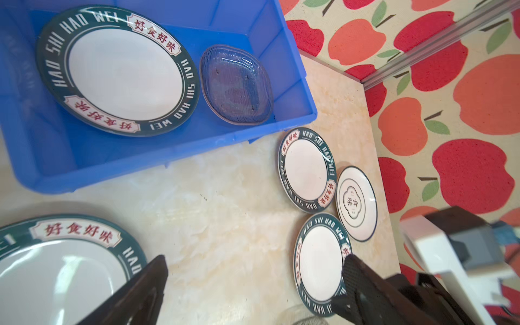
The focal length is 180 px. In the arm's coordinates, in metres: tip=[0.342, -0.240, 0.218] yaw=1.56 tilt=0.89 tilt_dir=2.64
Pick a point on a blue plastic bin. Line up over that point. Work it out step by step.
Blue plastic bin: pixel (65, 156)
Going straight down, the gripper lands at: (182, 234)
Offset right in the image: about -0.131 m
Offset up in the image: about 0.079 m
Image right, in the arm's axes = (cos(yaw), sin(yaw)) = (cos(1.56), sin(1.56)) = (0.011, 1.000)
Image up, in the arm's axes = (-sin(yaw), cos(yaw)) = (-1.000, 0.011)
Move = offset right * image right + offset up * image up = -0.131 * (0.011, 1.000) + 0.079 * (-1.000, 0.011) = (-0.080, -0.130) m
Target = tip + move = (0.342, -0.240) + (-0.080, -0.130) = (0.262, -0.370) m
Distance to move = sqrt((-0.080)^2 + (-0.130)^2) = 0.153 m
Lined up to begin with (within 0.02 m)? 0.153 >= 0.02, so no
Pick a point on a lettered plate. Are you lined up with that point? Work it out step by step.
Lettered plate: pixel (118, 70)
Going straight down, the gripper lands at: (182, 234)
Offset right in the image: about -0.110 m
Offset up in the image: about 0.204 m
Image right, in the arm's axes = (cos(yaw), sin(yaw)) = (cos(1.56), sin(1.56)) = (0.011, 1.000)
Image up, in the arm's axes = (-sin(yaw), cos(yaw)) = (-1.000, 0.011)
Move = offset right * image right + offset up * image up = -0.110 * (0.011, 1.000) + 0.204 * (-1.000, 0.011) = (-0.205, -0.108) m
Target = tip + move = (0.342, -0.240) + (-0.205, -0.108) = (0.137, -0.348) m
Distance to move = sqrt((-0.205)^2 + (-0.108)^2) = 0.232 m
Lined up (within 0.02 m)? 0.232 >= 0.02, so no
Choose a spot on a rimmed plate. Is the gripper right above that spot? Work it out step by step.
Rimmed plate: pixel (306, 160)
Going straight down, the gripper lands at: (182, 234)
Offset right in the image: about 0.255 m
Offset up in the image: about 0.139 m
Image right, in the arm's axes = (cos(yaw), sin(yaw)) = (cos(1.56), sin(1.56)) = (0.011, 1.000)
Image up, in the arm's axes = (-sin(yaw), cos(yaw)) = (-1.000, 0.011)
Move = offset right * image right + offset up * image up = 0.255 * (0.011, 1.000) + 0.139 * (-1.000, 0.011) = (-0.136, 0.257) m
Target = tip + move = (0.342, -0.240) + (-0.136, 0.257) = (0.206, 0.017) m
Distance to move = sqrt((-0.136)^2 + 0.257^2) = 0.291 m
Lined up (within 0.02 m)? 0.291 >= 0.02, so no
